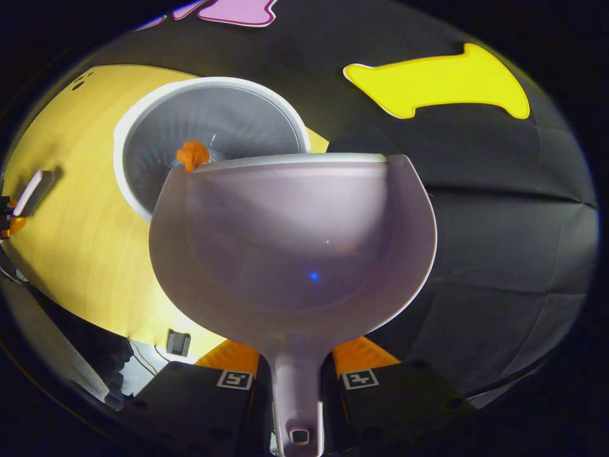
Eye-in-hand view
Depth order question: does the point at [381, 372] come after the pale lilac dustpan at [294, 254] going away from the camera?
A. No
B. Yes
A
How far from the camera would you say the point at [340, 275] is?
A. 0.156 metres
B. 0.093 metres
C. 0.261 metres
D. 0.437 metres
A
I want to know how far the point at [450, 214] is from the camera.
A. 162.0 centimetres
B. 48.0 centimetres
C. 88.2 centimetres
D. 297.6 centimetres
B
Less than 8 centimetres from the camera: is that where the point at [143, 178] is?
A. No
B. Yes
A
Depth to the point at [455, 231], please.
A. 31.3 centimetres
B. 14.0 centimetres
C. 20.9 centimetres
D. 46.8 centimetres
D
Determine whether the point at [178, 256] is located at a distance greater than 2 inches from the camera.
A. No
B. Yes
B
